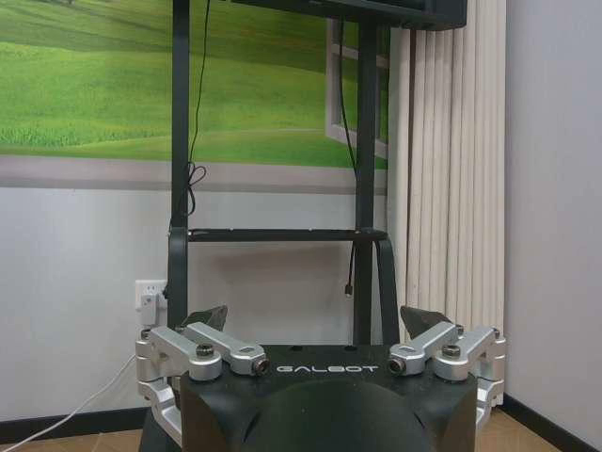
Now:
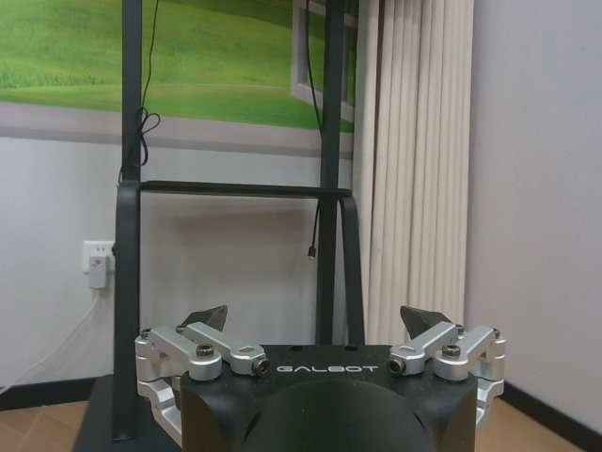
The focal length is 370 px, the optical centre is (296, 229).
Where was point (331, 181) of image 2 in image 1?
[366, 217]
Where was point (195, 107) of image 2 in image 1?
[236, 153]
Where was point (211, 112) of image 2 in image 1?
[251, 156]
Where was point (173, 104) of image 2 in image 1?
[216, 150]
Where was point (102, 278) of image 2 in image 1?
[152, 315]
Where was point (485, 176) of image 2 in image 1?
[523, 210]
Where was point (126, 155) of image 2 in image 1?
[175, 207]
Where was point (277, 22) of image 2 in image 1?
[312, 68]
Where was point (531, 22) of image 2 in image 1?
[567, 58]
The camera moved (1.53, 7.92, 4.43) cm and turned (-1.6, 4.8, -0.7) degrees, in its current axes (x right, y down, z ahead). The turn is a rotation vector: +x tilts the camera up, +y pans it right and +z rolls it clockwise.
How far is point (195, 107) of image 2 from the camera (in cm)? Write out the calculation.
Match in image 1: (236, 153)
Lens distortion: small
Without the rotation = (236, 153) rotated by (1.6, -4.8, 0.7) degrees = (204, 140)
Disparity in y = 140 - 107 = 33 px
Pixels from centre = 140 - 229 = -89 px
Depth = (focal length × move down - pixels from centre × move ahead) / disparity = (370 × 7.92 - (-89) × 4.43) / 33 = (2930.4 - (-394.27)) / 33 = 3324.67 / 33 = 100.7 cm
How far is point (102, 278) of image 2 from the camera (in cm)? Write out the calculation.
Match in image 1: (152, 315)
Lens distortion: small
Without the rotation = (152, 315) rotated by (1.6, -4.8, 0.7) degrees = (115, 305)
Disparity in y = 305 - 278 = 27 px
Pixels from centre = 305 - 229 = 76 px
Depth = (focal length × move down - pixels from centre × move ahead) / disparity = (370 × 7.92 - 76 × 4.43) / 27 = (2930.4 - 336.68) / 27 = 2593.72 / 27 = 96.1 cm
